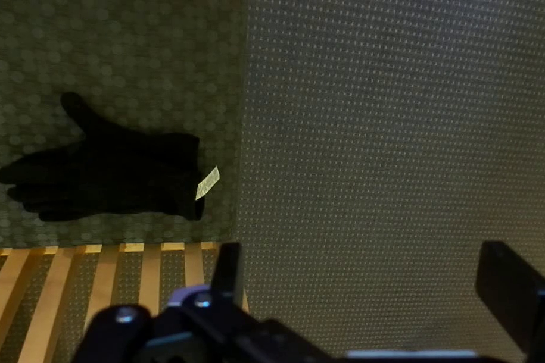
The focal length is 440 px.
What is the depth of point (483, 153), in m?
1.575
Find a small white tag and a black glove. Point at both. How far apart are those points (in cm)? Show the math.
Small white tag: pixel (205, 185), depth ≈ 62.9 cm
Black glove: pixel (126, 171), depth ≈ 57.5 cm
Gap across the image ≈ 9.6 cm
Depth gap = 62.9 - 57.5 = 5.4 cm
Straight-line distance = sqrt(gap across the image^2 + depth gap^2) = sqrt(9.6^2 + 5.4^2) = 11.0 cm
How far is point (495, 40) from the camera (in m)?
1.387
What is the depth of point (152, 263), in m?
0.661
